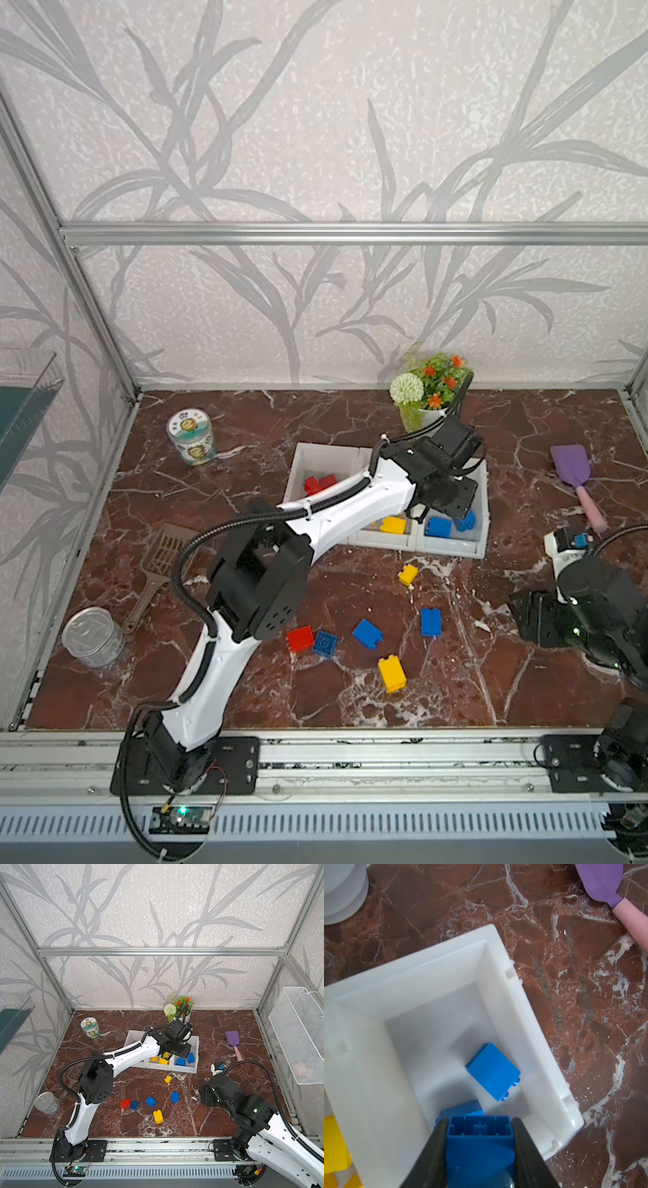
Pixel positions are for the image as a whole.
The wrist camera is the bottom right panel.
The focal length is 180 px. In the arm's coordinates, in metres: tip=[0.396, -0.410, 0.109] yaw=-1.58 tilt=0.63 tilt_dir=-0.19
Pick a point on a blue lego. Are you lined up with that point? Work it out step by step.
Blue lego: at (479, 1147)
Where the gripper would land if lowered straight down: (479, 1130)
Error right in the image: about -0.002 m
Error up in the image: about -0.002 m
Image right, in the arm's axes = (cos(yaw), sin(yaw)) = (cos(-1.58), sin(-1.58)) = (-0.009, -1.000)
Image up, in the arm's axes = (-sin(yaw), cos(yaw)) = (1.000, -0.009)
Move = error right * image right + error up * image up = -0.002 * (-0.009, -1.000) + (-0.002) * (1.000, -0.009) = (-0.002, 0.002) m
Target = tip + move = (0.396, -0.410) + (-0.002, 0.002) = (0.394, -0.408) m
Length of the move = sqrt((-0.002)^2 + 0.002^2) = 0.003 m
Lined up (within 0.02 m)? 0.003 < 0.02, so yes
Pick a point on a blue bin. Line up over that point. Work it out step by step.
Blue bin: at (505, 998)
Where the gripper would land if lowered straight down: (479, 1130)
Error right in the image: about 0.022 m
Error up in the image: about 0.074 m
Image right, in the arm's axes = (cos(yaw), sin(yaw)) = (cos(-1.58), sin(-1.58)) = (-0.009, -1.000)
Image up, in the arm's axes = (-sin(yaw), cos(yaw)) = (1.000, -0.009)
Move = error right * image right + error up * image up = 0.022 * (-0.009, -1.000) + 0.074 * (1.000, -0.009) = (0.074, -0.023) m
Target = tip + move = (0.396, -0.410) + (0.074, -0.023) = (0.470, -0.433) m
Length of the move = sqrt(0.074^2 + (-0.023)^2) = 0.077 m
Lined up before moving (within 0.02 m)? 0.077 >= 0.02, so no
